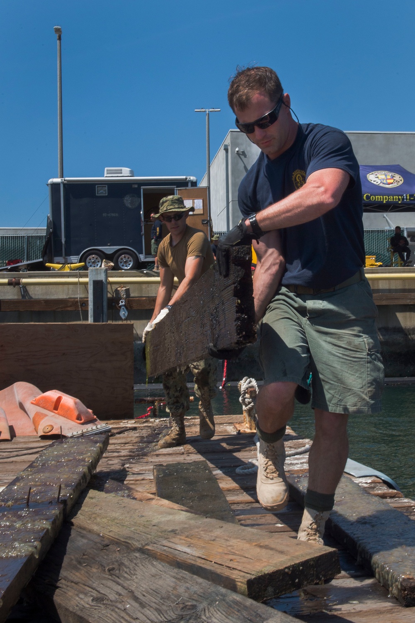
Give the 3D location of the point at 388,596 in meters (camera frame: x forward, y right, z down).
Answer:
(1.76, 0.58, 0.91)

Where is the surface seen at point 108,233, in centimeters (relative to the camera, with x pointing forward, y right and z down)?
(1617, -292, -230)

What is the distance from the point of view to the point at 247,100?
7.13 feet

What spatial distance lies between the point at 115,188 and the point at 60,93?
345 inches

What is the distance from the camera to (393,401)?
8969mm

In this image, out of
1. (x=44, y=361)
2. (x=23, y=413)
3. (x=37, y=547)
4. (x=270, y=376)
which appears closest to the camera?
(x=37, y=547)

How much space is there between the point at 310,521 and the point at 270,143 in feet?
4.90

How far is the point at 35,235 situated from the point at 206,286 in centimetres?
2194

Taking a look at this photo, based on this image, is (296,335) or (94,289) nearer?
(296,335)

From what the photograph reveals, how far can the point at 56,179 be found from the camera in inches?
630

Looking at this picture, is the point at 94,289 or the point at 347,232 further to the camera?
the point at 94,289

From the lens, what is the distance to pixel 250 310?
1989mm

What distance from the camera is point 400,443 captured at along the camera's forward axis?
5863mm

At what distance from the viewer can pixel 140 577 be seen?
1.53 meters

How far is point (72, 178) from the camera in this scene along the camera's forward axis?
1612 centimetres

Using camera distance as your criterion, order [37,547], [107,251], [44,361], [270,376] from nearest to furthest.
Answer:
[37,547]
[270,376]
[44,361]
[107,251]

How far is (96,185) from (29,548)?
15375 mm

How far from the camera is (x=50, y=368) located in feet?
18.0

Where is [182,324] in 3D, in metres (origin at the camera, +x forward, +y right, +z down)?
(3.05, -0.14, 0.07)

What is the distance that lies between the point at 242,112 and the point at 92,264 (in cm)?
1428

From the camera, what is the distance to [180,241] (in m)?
4.40

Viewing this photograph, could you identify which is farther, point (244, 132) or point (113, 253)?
point (113, 253)

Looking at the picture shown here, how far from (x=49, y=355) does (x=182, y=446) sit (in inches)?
78.8
